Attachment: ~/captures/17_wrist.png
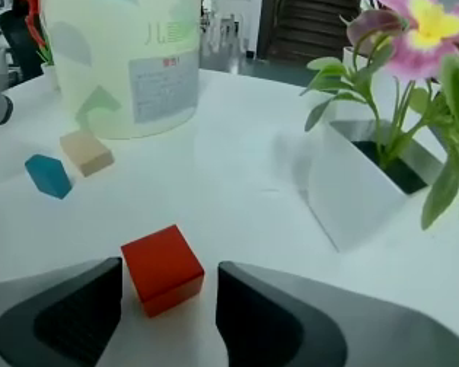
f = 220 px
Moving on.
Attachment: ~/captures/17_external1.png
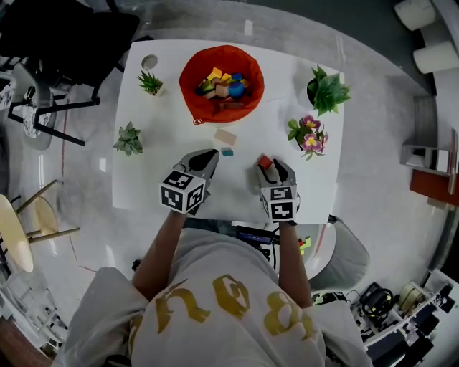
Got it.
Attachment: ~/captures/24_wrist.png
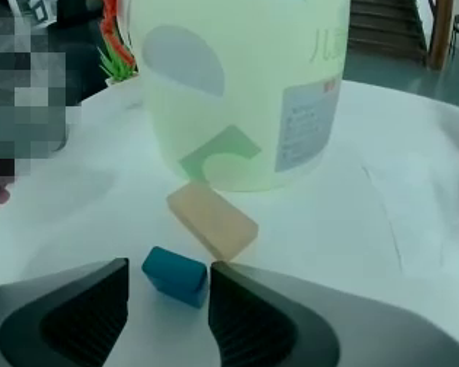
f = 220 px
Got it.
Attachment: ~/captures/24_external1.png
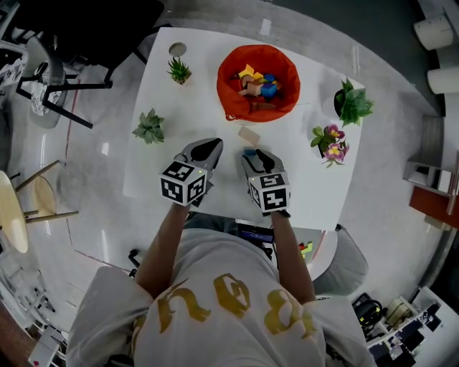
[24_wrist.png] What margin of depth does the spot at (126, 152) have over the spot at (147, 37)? 112mm
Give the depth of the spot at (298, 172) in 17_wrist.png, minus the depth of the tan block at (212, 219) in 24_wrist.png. 60mm
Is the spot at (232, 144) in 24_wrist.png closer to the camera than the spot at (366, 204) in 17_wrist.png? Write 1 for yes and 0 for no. 0
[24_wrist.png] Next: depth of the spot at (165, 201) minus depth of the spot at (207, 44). 70mm
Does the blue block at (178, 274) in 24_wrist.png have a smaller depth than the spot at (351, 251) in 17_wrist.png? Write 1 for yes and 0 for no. 1
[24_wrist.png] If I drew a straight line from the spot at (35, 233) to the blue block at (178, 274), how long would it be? 143mm
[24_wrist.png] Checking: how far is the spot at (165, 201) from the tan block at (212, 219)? 49mm
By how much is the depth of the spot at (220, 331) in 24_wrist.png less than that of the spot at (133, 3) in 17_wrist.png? 21mm
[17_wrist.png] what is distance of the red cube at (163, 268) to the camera 106mm
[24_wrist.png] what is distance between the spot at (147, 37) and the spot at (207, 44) 41mm
